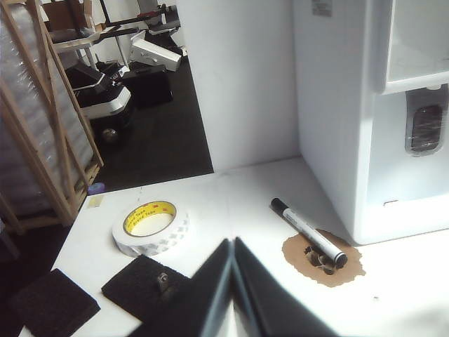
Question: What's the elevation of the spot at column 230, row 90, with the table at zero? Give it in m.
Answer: It's 0.152 metres up.

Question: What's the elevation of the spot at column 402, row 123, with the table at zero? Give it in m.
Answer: It's 0.167 metres up.

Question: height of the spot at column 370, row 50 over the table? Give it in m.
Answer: It's 0.250 metres up.

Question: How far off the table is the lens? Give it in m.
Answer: It's 0.351 metres up.

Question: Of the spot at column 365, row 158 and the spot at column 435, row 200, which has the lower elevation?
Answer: The spot at column 435, row 200 is lower.

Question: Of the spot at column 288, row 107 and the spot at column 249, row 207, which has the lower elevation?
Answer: It's the spot at column 249, row 207.

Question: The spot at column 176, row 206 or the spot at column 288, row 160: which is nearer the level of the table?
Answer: The spot at column 288, row 160 is lower.

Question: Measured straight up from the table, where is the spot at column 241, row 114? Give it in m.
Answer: Its height is 0.103 metres.

